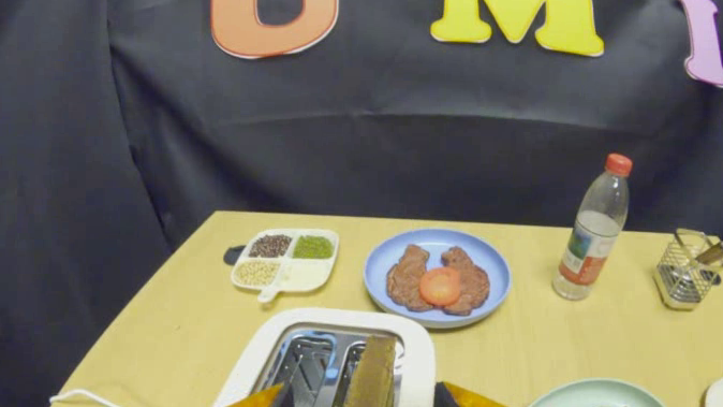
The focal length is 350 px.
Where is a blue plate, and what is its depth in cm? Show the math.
Position in the image: (433, 240)
Opposite edges: (365, 278), (510, 278)
Span in the image = 510 - 365 = 145 px
Actual span ≈ 21.2 cm
Depth = focal length · actual span / span in the image = 350 · 21.2 / 145 = 51.2 cm
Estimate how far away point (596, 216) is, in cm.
36.7
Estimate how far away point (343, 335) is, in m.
0.221
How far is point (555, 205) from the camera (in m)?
0.717
